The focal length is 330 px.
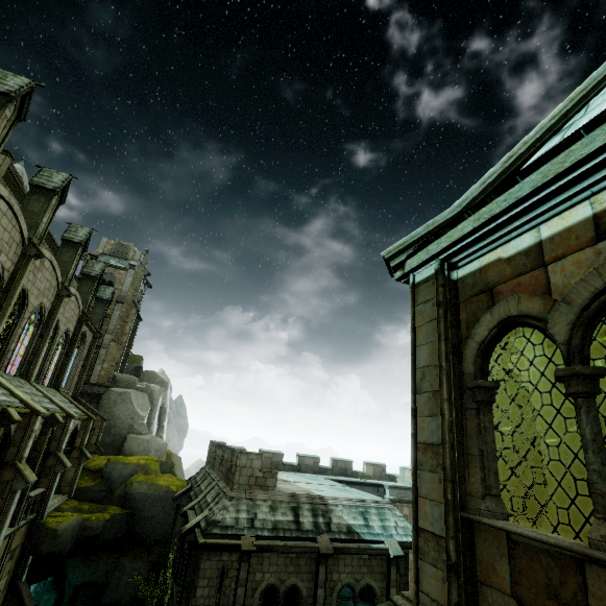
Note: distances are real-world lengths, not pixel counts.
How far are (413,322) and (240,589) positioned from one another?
1601cm

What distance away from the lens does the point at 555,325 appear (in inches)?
115

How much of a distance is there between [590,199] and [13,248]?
21433 millimetres

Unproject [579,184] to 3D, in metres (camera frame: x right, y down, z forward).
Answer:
(2.41, -1.03, 2.98)

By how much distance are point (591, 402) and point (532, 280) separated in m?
1.19

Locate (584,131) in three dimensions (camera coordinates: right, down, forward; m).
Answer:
(2.35, -1.42, 2.85)

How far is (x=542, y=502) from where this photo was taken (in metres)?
4.32

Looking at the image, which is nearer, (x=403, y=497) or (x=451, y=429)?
(x=451, y=429)

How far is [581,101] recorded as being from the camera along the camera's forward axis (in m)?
4.82

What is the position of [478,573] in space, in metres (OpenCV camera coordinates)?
(1.61, 2.49, 3.03)

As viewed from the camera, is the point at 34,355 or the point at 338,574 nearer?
the point at 338,574

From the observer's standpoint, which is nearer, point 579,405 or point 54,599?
point 579,405

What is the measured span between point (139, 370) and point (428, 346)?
48.4 meters

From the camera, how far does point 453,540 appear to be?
10.4 ft

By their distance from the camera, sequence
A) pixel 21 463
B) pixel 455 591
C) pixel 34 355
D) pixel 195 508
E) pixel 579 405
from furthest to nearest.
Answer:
pixel 34 355, pixel 195 508, pixel 21 463, pixel 455 591, pixel 579 405

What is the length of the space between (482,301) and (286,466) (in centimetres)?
3156

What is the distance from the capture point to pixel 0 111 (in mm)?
12902

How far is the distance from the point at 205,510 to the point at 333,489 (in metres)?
8.22

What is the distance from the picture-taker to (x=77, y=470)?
2425cm

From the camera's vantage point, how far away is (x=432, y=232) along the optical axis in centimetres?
492

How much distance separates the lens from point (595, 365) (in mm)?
2686

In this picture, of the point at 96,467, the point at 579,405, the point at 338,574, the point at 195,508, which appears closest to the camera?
the point at 579,405

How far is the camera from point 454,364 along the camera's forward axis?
3.85 metres
